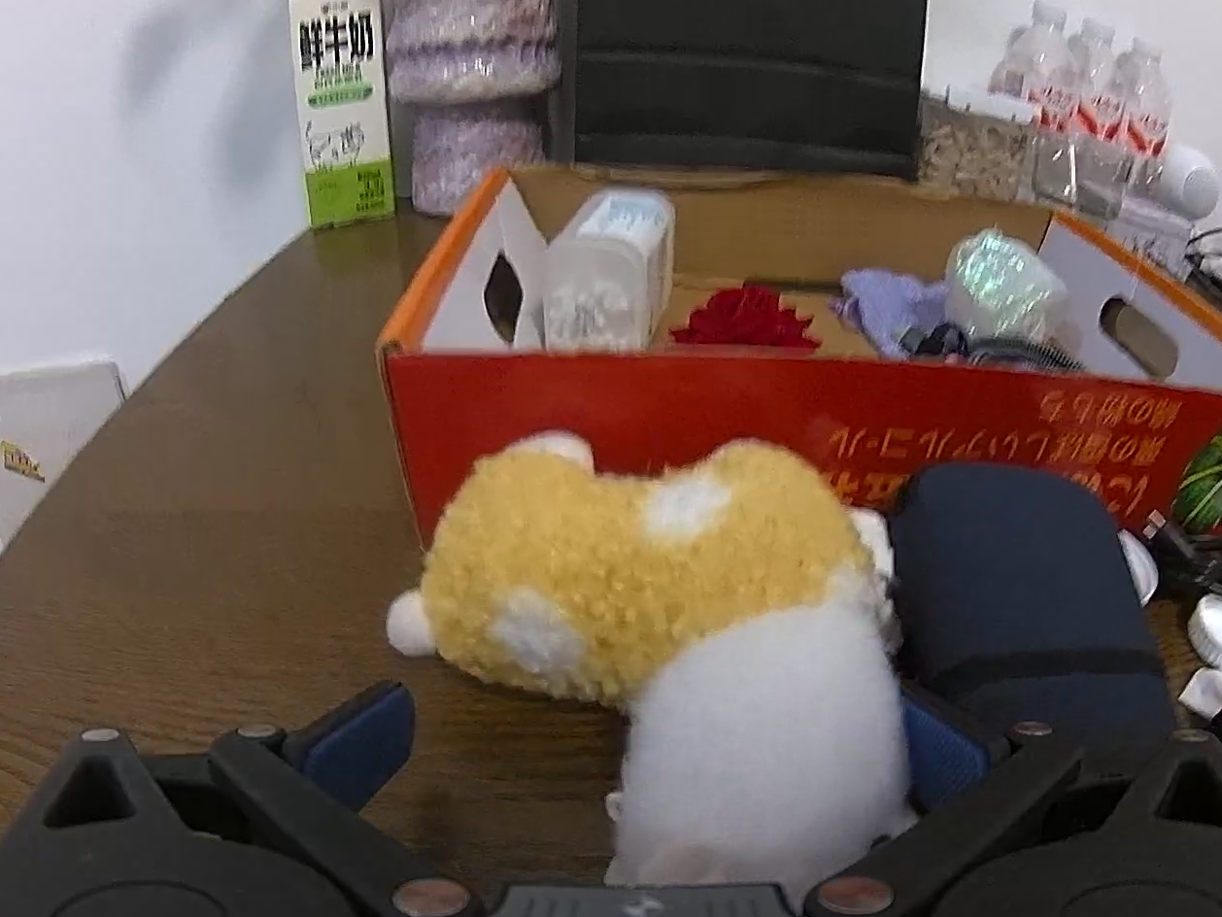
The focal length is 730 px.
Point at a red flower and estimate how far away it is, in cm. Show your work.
Pixel: (749, 319)
Endpoints: (689, 313), (811, 319)
Apparent span = sqrt((811 - 689)**2 + (319 - 313)**2) = 122 px
Actual span ~ 5.2 cm
Depth = focal length * actual span / apparent span = 730 * 5.2 / 122 = 31.1 cm
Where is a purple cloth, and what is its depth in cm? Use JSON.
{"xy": [885, 299], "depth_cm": 36.2}
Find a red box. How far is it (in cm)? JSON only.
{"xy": [749, 411], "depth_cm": 18.4}
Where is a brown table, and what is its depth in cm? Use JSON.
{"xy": [195, 479], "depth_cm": 25.0}
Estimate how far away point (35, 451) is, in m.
0.74
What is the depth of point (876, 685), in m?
0.12
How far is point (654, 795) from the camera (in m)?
0.11
